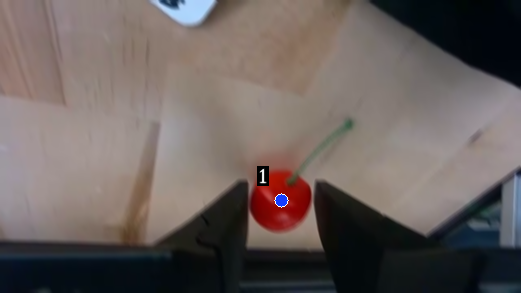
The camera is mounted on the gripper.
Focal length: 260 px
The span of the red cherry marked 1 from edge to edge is 2.3 centimetres.
